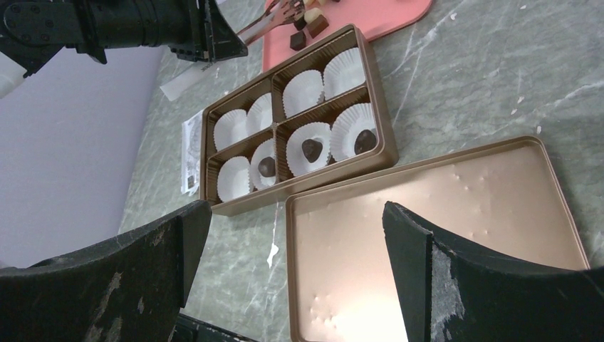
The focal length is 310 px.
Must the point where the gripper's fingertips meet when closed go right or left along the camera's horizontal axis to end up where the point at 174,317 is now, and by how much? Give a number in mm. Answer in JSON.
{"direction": "left", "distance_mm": 43}

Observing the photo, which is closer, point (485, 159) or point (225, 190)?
point (485, 159)

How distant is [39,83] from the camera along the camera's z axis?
0.66 meters

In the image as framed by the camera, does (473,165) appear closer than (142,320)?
No

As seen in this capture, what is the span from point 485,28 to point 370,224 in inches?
10.95

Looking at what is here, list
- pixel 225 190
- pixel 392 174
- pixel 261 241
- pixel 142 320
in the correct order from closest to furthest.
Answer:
pixel 142 320, pixel 392 174, pixel 261 241, pixel 225 190

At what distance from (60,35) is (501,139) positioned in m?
0.46

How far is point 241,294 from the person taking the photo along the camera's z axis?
480mm

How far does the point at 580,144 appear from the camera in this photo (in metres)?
0.29

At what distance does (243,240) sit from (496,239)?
14.16 inches

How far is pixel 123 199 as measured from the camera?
788 mm

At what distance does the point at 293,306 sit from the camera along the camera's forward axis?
0.42 metres

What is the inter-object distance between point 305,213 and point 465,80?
0.886 feet

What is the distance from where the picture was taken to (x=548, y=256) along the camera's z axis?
0.28 m

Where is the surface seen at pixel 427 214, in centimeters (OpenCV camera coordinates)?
(13.7, 5.1, 35.5)

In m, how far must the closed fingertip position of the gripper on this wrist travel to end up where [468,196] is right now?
0.26

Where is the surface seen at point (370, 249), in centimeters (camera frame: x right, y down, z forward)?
(7.7, 9.9, 38.2)

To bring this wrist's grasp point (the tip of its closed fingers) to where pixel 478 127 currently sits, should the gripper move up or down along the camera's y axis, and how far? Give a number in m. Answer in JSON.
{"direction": "up", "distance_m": 0.066}

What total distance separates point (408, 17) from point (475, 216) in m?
0.29

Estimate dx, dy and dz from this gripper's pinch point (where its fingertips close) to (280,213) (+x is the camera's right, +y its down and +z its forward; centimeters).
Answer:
(-3.7, 4.9, 33.0)

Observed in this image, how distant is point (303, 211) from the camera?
0.46 m

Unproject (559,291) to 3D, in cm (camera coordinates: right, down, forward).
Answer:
(3.8, 1.8, 4.6)

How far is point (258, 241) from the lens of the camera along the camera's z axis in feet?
1.61

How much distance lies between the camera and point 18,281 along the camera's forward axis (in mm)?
52

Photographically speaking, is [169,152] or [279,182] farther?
[169,152]

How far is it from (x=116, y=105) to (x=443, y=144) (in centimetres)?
79.1

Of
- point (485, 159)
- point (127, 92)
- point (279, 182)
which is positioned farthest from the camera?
point (127, 92)
